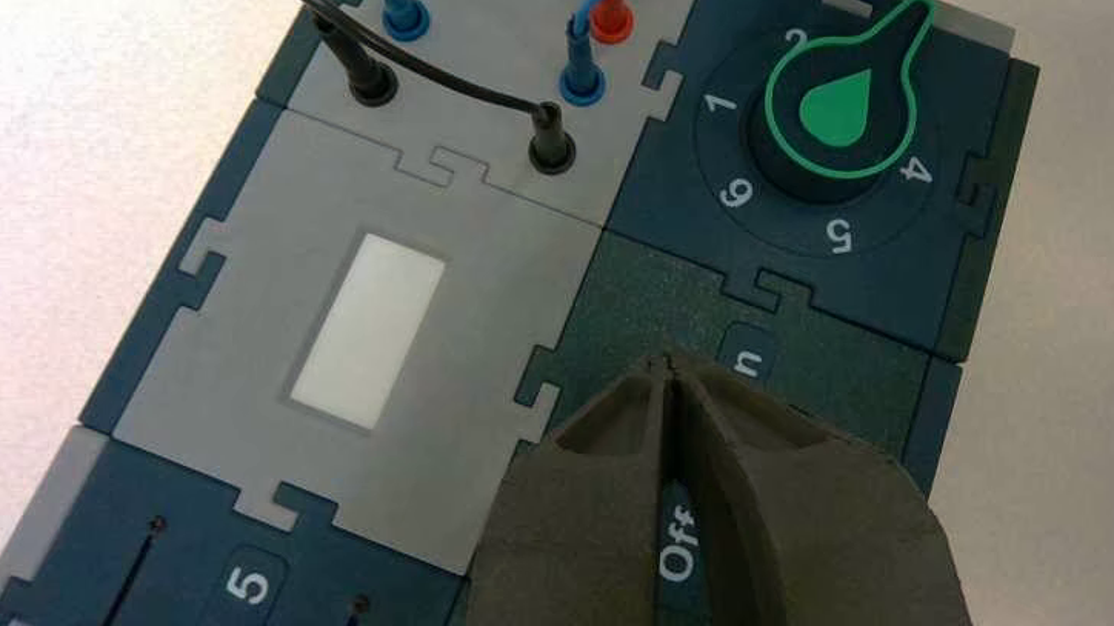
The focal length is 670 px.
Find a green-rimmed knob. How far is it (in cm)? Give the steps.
Position in the image: (831, 134)
Opposite edges: (766, 82), (916, 105)
Apparent size = sqrt((916 - 766)**2 + (105 - 82)**2) = 152 px
Physical size ~ 4.1 cm
Depth = focal length * physical size / apparent size = 670 * 4.1 / 152 = 18.1 cm
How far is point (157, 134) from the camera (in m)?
0.278
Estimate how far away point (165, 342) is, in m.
0.178
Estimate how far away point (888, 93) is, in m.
0.182
